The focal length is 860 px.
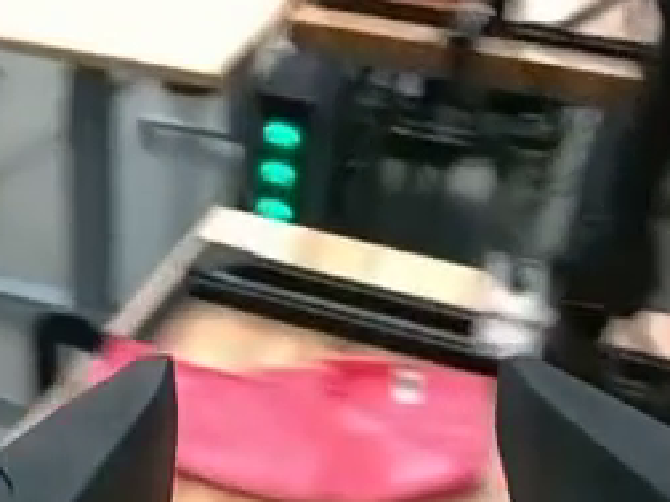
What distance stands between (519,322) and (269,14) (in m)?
1.178

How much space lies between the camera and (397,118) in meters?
2.806

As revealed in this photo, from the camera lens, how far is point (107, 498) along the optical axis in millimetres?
72

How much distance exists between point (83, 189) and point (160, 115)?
5.130 feet

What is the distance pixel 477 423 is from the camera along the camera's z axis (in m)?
0.747

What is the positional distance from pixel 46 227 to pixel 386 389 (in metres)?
2.103

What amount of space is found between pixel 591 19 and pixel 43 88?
97.47 inches

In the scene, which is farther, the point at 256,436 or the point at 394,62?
the point at 394,62

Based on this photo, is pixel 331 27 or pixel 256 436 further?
pixel 331 27

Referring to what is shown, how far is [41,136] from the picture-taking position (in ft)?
10.534

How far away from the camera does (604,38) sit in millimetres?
1861

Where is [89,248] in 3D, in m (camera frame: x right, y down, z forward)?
(-0.587, -0.006, 2.009)

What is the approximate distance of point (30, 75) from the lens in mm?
3714

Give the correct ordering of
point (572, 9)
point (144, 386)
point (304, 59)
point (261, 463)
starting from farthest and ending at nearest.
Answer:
point (304, 59)
point (572, 9)
point (261, 463)
point (144, 386)

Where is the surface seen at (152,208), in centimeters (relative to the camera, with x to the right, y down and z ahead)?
(-60.2, -14.0, 279.4)

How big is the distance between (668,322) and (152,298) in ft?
1.709

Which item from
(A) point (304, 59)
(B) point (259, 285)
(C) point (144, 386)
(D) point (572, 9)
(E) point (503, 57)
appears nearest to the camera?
(C) point (144, 386)

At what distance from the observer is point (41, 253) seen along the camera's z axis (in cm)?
250.0

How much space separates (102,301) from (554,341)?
4.987 feet

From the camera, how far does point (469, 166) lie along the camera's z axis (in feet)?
10.275

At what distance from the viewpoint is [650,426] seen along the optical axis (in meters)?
0.088

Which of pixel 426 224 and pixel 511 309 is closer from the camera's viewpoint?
pixel 511 309

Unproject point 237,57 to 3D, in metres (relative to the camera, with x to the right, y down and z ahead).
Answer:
(-0.181, -0.356, 1.573)
